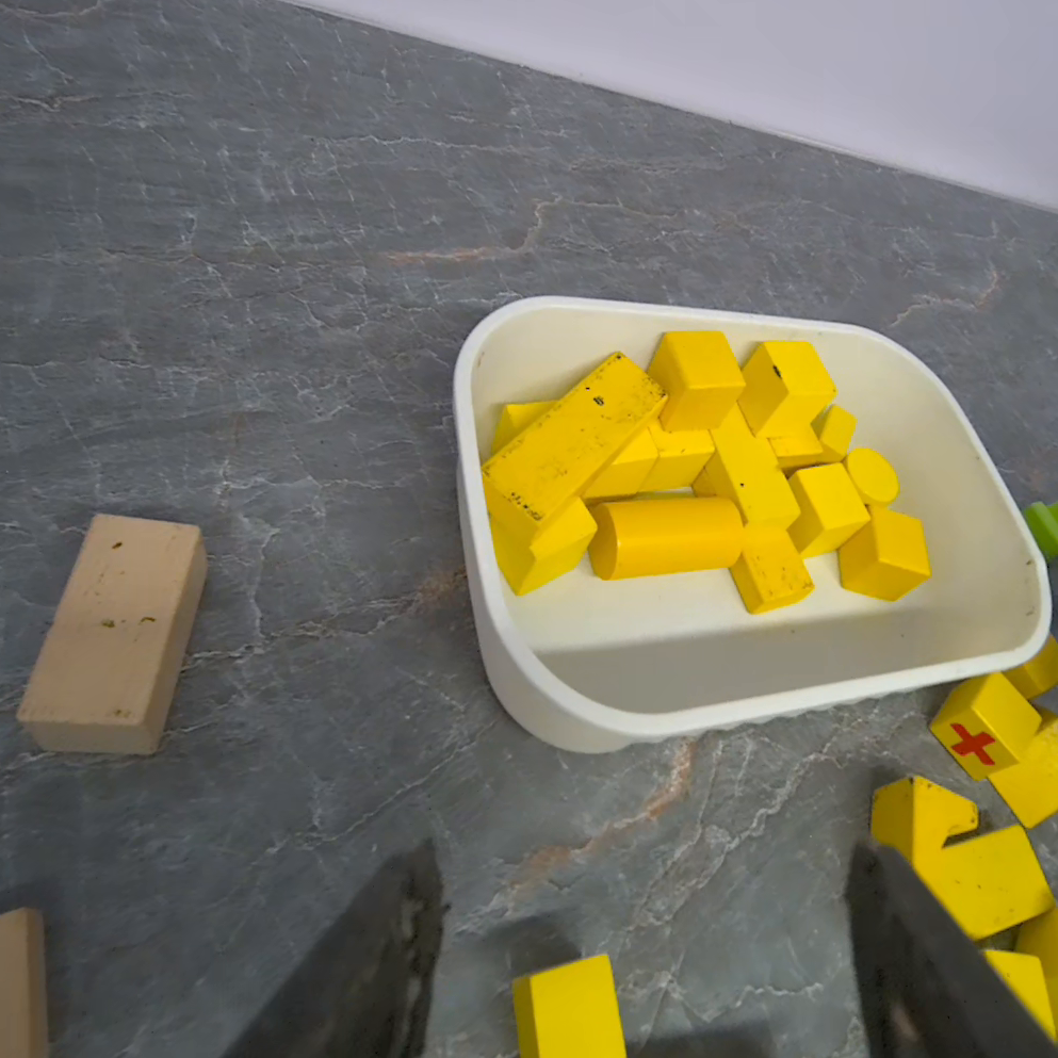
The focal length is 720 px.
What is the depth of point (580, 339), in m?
0.302
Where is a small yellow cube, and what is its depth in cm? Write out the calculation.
Pixel: (567, 1020)
Edge pixels: (518, 1034), (619, 1015)
Size in pixels = √((619 − 518)² + (1034 − 1015)²) = 103 px
True size ≈ 2.9 cm
Depth = focal length × true size ÷ size in pixels = 720 × 2.9 ÷ 103 = 20.3 cm
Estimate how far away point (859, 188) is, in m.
0.583
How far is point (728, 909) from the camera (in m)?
0.255
